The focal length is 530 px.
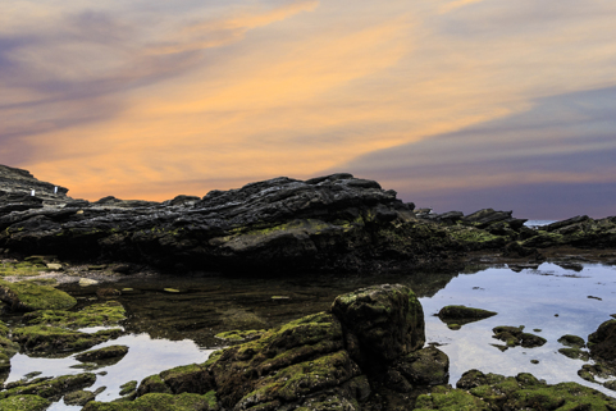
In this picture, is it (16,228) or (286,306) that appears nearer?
(286,306)

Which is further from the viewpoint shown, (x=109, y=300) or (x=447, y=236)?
(x=447, y=236)

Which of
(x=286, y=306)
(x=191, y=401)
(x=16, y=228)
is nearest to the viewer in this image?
(x=191, y=401)

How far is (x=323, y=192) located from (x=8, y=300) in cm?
2272

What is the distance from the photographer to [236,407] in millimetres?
14650

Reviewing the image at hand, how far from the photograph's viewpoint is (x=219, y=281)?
130 ft

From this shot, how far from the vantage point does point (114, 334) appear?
2324cm

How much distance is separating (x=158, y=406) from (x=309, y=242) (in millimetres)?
26979

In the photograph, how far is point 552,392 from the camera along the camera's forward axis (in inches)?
576

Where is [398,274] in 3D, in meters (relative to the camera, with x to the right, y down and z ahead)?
(7.56, 5.33, 42.70)

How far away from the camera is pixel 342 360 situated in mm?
16205

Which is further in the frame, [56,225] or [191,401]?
[56,225]

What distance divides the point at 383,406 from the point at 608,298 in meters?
20.5

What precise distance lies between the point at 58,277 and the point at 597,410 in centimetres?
3613

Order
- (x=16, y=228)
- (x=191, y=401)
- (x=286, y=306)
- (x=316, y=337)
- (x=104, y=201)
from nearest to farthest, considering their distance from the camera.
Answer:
(x=191, y=401) < (x=316, y=337) < (x=286, y=306) < (x=16, y=228) < (x=104, y=201)

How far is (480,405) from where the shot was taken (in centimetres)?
1411

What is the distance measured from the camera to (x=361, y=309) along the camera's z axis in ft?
56.2

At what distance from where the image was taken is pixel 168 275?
4255 cm

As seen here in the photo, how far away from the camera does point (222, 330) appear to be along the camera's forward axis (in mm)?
23604

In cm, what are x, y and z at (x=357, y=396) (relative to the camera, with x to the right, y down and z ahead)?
(152, 508, 1530)

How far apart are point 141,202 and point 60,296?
121 ft

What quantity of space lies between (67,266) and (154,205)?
14081 mm

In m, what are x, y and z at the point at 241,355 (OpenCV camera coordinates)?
(-1.79, 4.34, 17.14)
